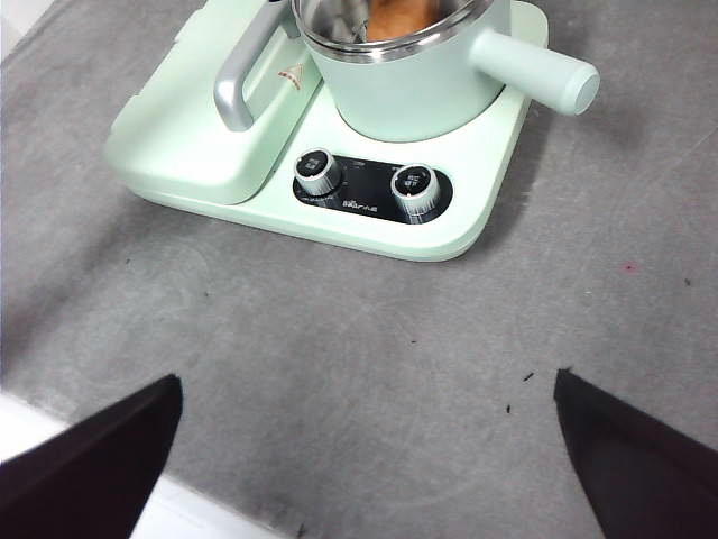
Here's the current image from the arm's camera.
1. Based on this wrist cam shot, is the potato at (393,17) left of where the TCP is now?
No.
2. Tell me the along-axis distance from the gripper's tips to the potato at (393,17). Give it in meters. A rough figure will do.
About 0.30m.
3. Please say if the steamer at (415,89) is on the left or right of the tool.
Right.
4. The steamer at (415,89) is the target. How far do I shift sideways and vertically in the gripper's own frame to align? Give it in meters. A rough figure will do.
Right: 0.03m; up: 0.06m.
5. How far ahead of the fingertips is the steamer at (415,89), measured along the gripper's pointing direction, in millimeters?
About 275mm.
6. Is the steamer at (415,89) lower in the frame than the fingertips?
No.
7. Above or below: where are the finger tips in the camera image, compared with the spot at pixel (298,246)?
Below.
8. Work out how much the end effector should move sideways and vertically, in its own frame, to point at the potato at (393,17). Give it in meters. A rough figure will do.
Right: 0.02m; up: 0.11m.
